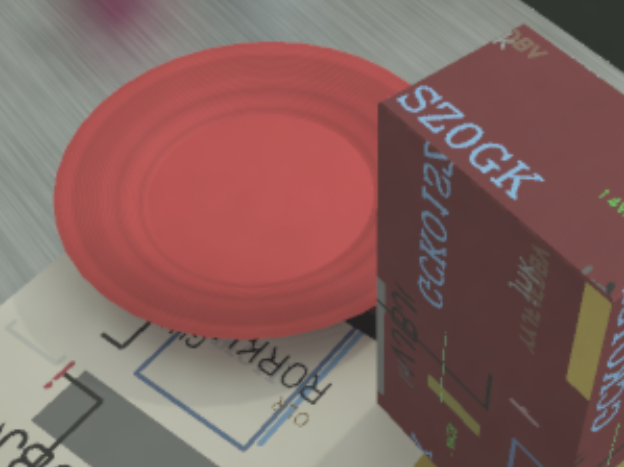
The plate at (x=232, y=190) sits 557 millimeters from the camera.
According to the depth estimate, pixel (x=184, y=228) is 543 millimeters from the camera.
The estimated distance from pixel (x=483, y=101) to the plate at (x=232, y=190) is 222 millimeters.
